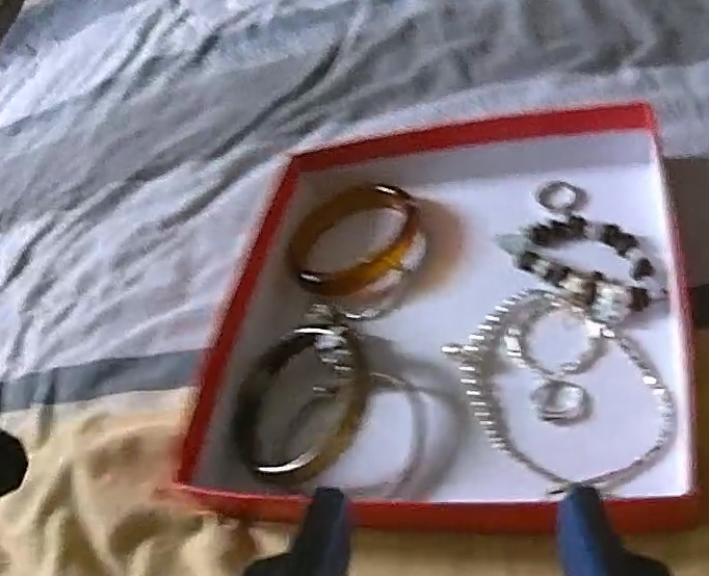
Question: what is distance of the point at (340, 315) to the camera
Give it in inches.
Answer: Somewhere near 12.5 in.

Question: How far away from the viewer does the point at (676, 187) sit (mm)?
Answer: Maybe 289 mm.

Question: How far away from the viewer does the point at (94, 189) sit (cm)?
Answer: It's roughly 51.1 cm from the lens.

